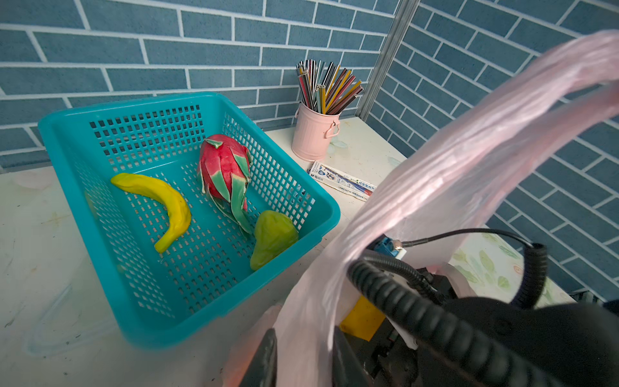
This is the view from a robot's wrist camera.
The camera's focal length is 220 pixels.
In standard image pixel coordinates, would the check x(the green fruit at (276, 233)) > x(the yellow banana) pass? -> yes
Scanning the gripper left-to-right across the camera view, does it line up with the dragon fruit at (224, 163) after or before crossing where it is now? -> before
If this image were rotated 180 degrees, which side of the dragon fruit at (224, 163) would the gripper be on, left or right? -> left
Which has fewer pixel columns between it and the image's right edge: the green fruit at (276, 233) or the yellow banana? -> the green fruit
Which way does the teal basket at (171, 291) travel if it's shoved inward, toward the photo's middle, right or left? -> right
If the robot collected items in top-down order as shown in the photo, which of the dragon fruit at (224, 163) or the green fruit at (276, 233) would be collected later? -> the green fruit
